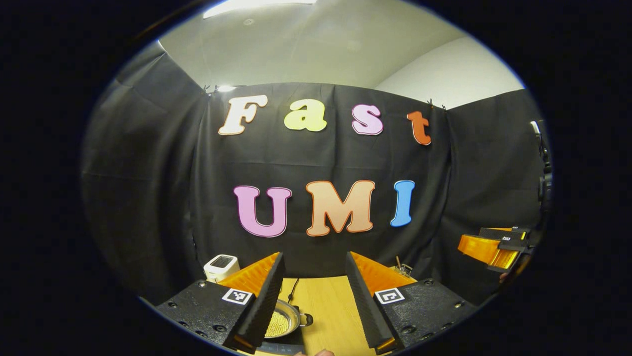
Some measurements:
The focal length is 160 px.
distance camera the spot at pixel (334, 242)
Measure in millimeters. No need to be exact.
754
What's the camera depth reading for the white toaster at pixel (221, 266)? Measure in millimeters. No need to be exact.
518
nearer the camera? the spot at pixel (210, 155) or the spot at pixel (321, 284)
spot at pixel (321, 284)
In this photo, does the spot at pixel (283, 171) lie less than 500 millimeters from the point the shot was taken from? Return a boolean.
false
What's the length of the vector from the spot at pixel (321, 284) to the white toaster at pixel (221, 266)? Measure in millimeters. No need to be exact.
511
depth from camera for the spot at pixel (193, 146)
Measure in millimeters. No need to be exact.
783
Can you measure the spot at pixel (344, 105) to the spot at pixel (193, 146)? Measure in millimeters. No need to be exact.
993
